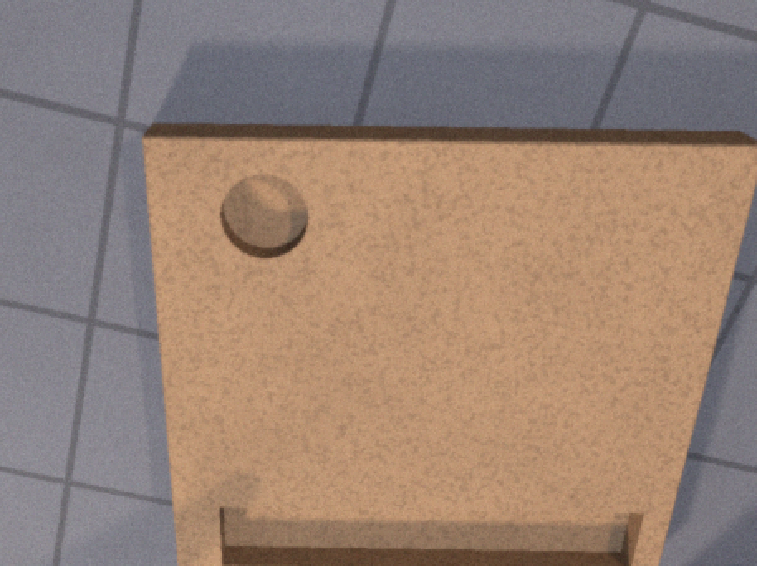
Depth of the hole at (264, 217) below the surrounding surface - 0.006 m
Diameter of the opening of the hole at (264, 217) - 0.019 m
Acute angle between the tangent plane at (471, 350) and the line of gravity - 90 deg
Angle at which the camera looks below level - 66 deg
